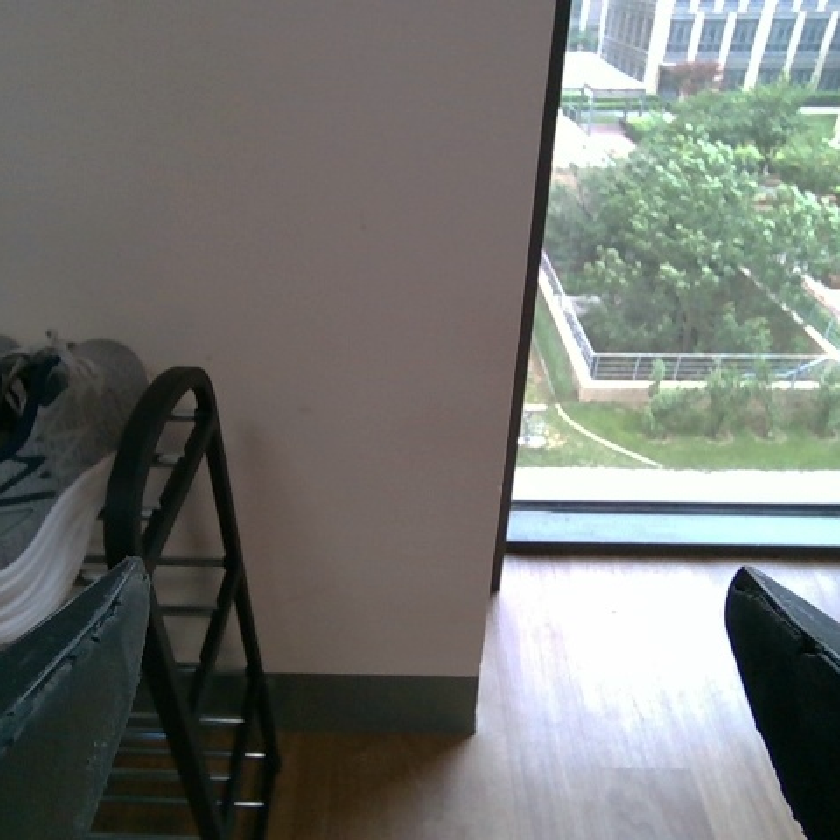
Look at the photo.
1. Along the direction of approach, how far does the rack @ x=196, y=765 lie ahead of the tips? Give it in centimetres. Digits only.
19.5
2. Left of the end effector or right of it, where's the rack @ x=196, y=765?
left
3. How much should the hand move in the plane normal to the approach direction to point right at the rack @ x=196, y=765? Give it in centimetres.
12.5 to the left, 33.2 down
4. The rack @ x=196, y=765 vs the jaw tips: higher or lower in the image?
lower
